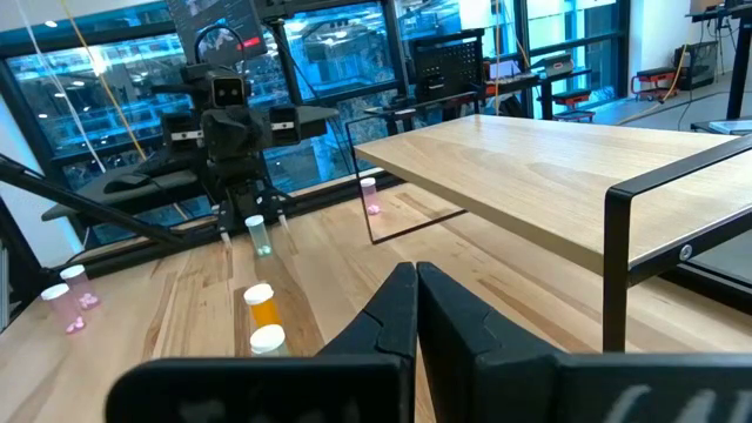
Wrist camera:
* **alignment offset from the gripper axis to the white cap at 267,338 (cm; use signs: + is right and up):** [-10.3, -14.2]
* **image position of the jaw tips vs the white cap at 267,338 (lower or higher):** higher
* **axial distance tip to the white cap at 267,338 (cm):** 14.9
